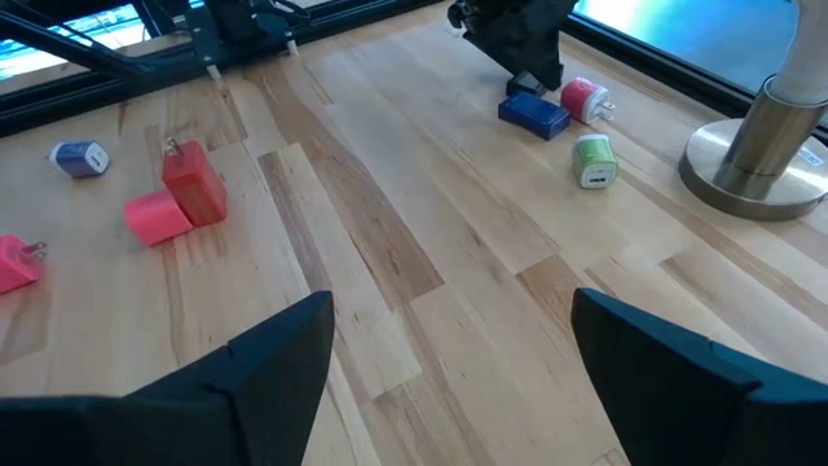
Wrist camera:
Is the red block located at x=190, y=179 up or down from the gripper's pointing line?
down

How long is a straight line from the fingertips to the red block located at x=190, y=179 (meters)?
roughly 0.298 m

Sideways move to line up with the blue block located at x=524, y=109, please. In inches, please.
right by 3.4 in

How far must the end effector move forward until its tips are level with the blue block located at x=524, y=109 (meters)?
roughly 0.322 m

